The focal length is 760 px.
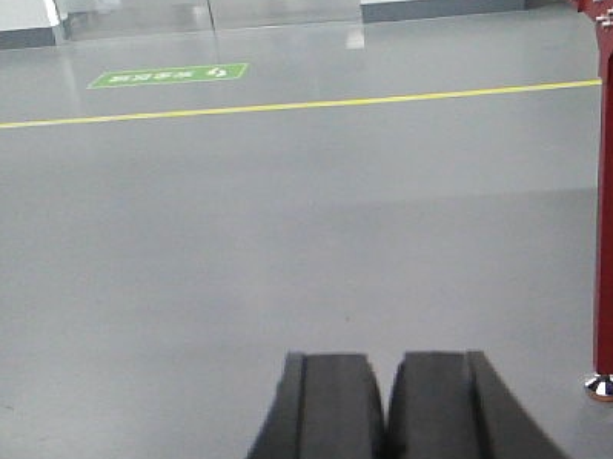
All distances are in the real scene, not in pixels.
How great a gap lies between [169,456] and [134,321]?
0.475 m

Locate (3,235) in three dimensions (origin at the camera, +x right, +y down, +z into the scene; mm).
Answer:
(-884, 15, 2357)

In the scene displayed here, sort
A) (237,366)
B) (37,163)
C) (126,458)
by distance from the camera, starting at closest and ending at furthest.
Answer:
(126,458), (237,366), (37,163)

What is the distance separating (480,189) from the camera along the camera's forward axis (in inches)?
87.39

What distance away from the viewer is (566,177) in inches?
87.32

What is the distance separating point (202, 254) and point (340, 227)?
381 mm

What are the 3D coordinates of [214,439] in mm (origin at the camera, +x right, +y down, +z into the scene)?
(-169, 392, 1468)

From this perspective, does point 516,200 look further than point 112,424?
Yes

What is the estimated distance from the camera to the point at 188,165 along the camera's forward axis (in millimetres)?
2681

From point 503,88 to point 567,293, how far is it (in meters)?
1.489

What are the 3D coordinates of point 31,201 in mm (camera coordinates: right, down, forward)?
(-879, -92, 2565)

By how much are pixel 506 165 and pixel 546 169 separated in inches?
5.06

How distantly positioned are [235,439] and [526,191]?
1.163 metres

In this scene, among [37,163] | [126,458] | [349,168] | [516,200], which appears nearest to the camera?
[126,458]

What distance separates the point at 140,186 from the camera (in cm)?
255.5

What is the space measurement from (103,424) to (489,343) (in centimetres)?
78.8

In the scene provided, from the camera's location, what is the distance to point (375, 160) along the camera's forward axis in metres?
2.500

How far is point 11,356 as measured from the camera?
70.74 inches

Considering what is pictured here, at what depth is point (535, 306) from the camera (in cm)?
168.4

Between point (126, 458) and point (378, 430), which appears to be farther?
point (126, 458)

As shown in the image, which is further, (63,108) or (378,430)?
(63,108)

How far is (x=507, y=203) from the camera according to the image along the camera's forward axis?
2.121m

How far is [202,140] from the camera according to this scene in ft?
9.453
